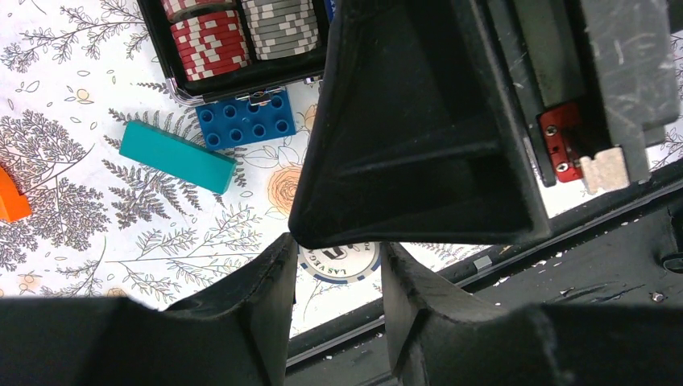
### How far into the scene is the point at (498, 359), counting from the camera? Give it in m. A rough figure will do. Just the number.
0.04

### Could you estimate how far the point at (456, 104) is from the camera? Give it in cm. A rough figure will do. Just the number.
8

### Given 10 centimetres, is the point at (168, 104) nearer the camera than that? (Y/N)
N

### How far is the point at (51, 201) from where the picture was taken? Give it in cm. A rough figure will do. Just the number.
26

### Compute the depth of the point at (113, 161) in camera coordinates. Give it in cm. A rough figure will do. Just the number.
25

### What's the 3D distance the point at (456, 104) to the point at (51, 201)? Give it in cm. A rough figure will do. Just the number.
30

